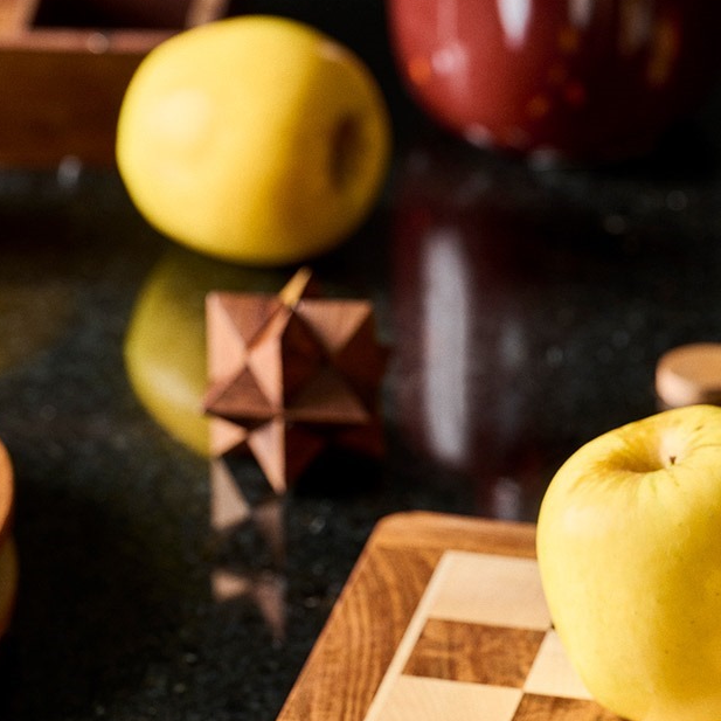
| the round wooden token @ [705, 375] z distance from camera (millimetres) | 1010 |
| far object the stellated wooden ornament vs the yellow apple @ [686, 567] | stellated wooden ornament |
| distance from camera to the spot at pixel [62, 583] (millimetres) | 944 |
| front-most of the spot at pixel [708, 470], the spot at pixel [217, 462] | spot at pixel [708, 470] |
